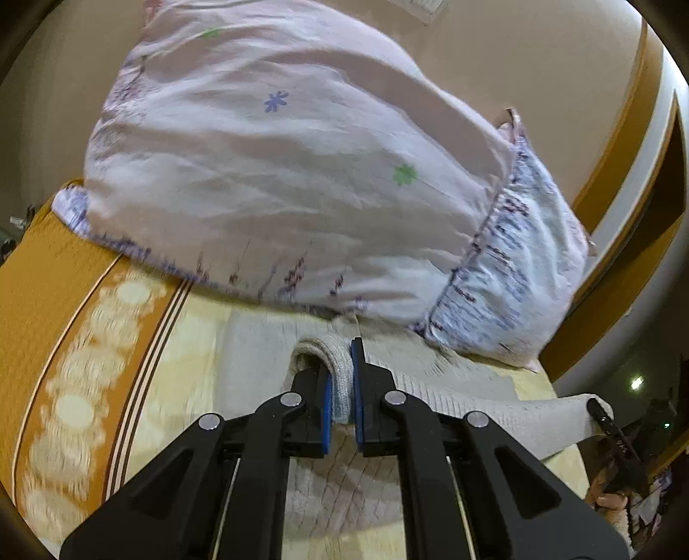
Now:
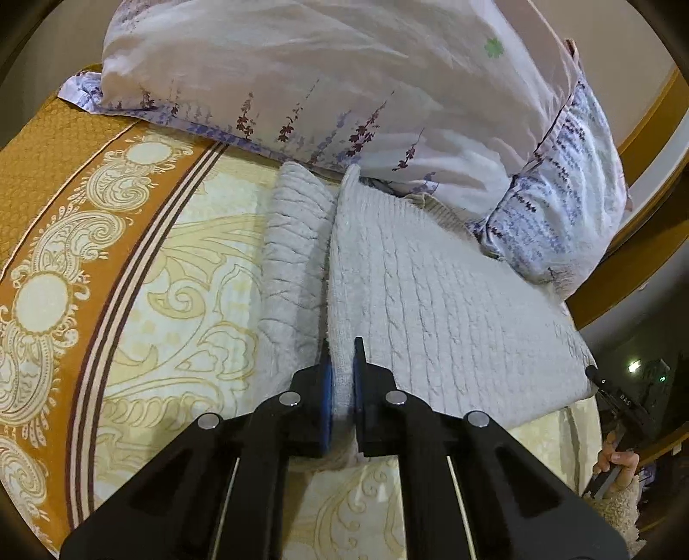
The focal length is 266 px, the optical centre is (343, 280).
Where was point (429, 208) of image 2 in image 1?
[363, 323]
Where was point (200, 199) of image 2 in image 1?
[174, 340]
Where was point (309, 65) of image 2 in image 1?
[240, 231]
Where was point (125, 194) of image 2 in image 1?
[121, 334]
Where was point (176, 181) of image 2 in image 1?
[157, 321]
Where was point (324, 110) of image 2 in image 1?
[259, 262]
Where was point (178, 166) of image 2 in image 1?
[156, 309]
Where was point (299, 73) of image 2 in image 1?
[233, 237]
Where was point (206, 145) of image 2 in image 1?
[176, 285]
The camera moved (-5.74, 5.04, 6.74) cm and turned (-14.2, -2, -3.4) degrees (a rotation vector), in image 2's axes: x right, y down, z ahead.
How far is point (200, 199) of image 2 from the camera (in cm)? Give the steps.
Match in image 1: (174, 340)
Lens distortion: too large to triangulate
Depth ≈ 16.1 cm
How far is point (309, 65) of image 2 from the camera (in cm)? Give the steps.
Match in image 1: (240, 231)
Lens distortion: too large to triangulate
Depth ≈ 14.5 cm
